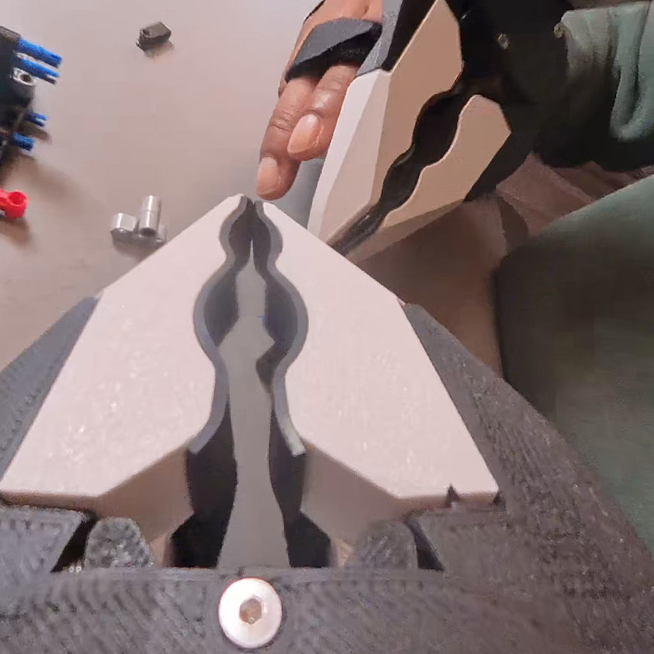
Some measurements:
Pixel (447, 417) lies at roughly 3 inches from the camera.
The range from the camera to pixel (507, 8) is 8 inches.
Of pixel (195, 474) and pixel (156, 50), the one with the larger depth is pixel (156, 50).
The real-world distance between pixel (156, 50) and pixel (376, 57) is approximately 6 inches.
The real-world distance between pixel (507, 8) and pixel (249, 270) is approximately 6 inches.
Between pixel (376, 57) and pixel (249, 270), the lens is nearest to pixel (376, 57).
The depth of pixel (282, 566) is 8 inches.
